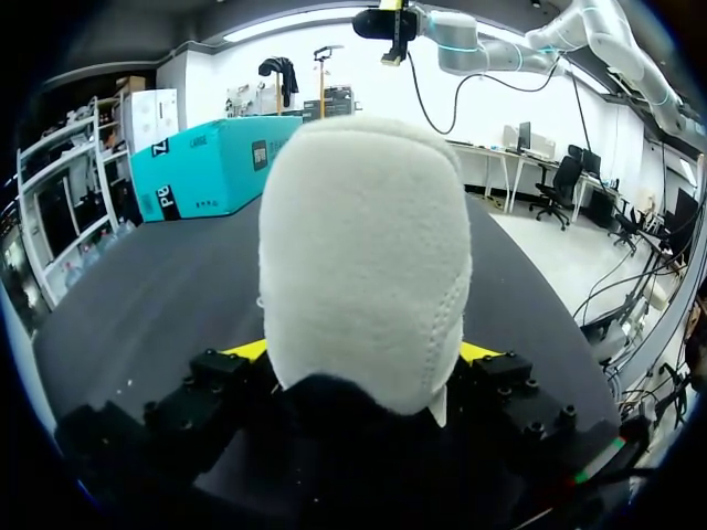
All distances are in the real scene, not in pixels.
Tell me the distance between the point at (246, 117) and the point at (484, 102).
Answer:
Approx. 3.246 m
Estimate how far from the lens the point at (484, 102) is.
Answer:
Approx. 2.268 m
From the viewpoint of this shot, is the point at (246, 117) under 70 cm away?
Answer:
Yes
